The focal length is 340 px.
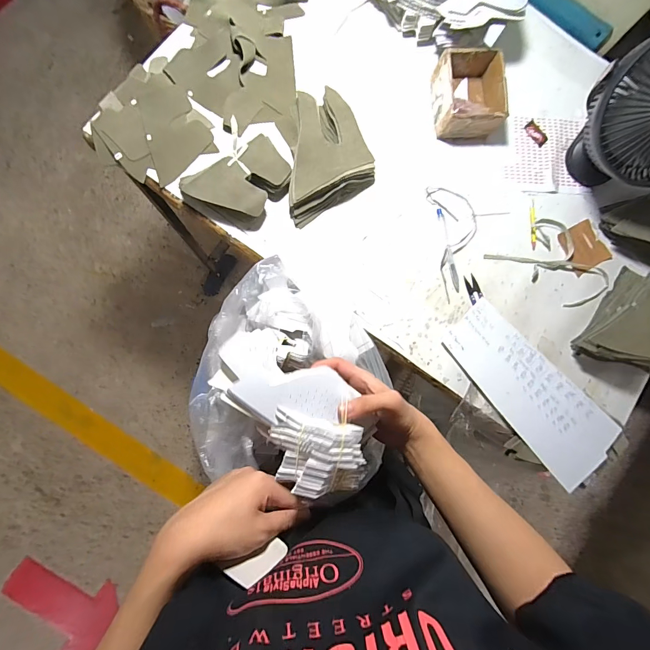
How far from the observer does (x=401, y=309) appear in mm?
581

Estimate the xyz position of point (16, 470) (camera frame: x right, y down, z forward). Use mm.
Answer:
(-1140, 539, 1271)

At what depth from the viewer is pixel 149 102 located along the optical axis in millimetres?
558

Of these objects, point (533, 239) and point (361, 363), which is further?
point (533, 239)

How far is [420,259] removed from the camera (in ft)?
1.943

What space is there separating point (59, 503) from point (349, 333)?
139.3cm

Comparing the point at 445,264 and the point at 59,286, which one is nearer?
the point at 445,264

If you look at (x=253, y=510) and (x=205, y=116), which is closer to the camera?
(x=253, y=510)

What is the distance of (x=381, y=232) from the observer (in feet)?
1.945

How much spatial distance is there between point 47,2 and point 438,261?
2081 millimetres

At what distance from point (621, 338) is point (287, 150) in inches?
24.32

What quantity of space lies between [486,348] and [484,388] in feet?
0.221

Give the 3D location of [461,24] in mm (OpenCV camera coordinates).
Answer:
(225, -495, 566)

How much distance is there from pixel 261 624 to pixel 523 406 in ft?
1.625

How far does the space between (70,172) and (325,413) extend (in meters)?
1.609

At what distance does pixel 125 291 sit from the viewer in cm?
134.1

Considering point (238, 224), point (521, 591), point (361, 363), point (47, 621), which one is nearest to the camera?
point (521, 591)

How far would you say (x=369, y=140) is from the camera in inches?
24.62

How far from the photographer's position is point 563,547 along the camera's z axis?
4.882ft

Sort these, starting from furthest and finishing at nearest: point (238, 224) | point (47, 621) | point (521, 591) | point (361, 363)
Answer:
1. point (47, 621)
2. point (238, 224)
3. point (361, 363)
4. point (521, 591)

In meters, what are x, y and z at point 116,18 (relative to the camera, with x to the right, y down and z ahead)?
(-0.881, -1.293, 1.451)

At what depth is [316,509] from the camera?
1.248ft

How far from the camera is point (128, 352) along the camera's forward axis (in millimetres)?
1307
